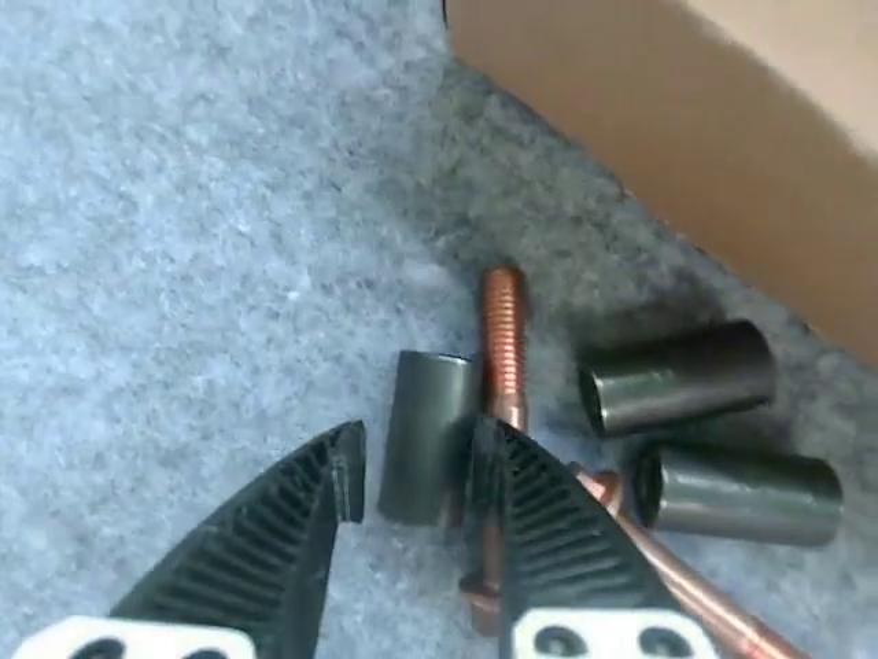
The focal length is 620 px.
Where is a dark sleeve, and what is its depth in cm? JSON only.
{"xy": [421, 435], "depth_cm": 12.8}
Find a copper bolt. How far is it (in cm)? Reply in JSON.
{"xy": [502, 343], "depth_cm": 13.4}
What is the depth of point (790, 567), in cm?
13.2
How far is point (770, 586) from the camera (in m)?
0.132
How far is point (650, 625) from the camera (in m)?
0.076
